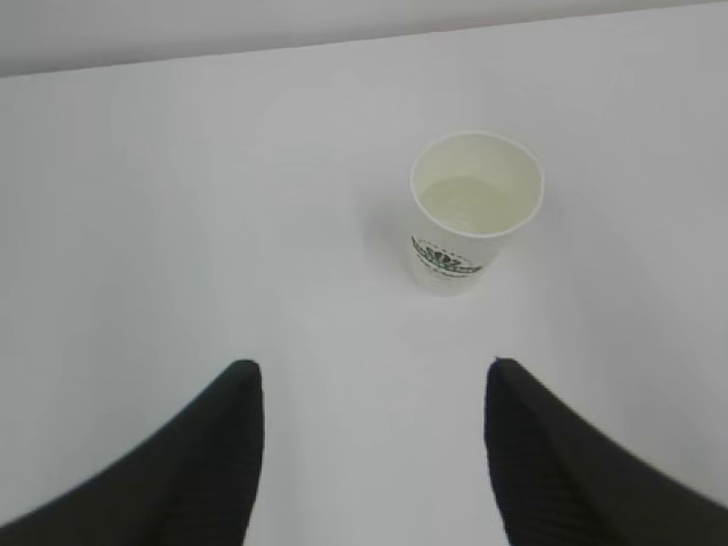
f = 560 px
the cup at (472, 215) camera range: 0.44 meters.
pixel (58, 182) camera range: 0.49 meters.
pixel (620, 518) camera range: 0.07 meters.
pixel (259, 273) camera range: 0.45 meters.
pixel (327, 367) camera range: 0.42 meters.
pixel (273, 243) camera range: 0.47 meters.
